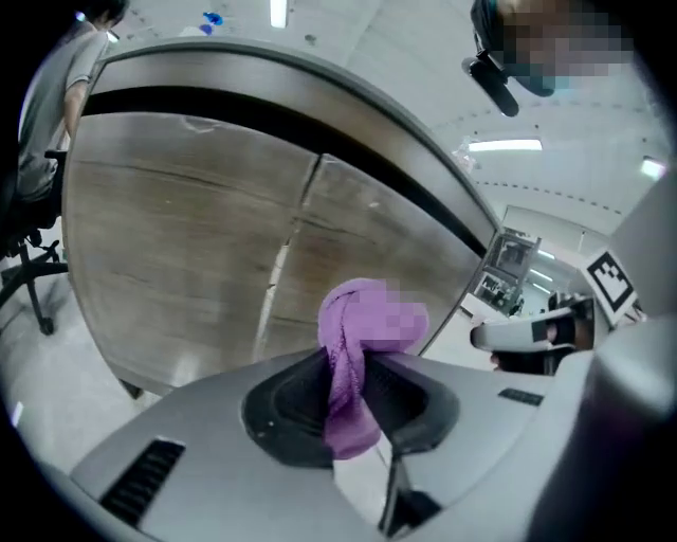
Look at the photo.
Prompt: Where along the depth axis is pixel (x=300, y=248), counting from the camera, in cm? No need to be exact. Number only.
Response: 17

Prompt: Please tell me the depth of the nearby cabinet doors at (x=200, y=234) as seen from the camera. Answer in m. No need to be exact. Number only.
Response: 0.13

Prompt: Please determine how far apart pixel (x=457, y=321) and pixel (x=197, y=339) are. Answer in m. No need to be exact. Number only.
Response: 3.13

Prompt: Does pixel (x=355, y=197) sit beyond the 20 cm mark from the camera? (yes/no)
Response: No

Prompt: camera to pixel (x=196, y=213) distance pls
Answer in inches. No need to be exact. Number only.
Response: 5

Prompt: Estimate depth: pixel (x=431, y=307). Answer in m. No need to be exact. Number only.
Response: 0.29

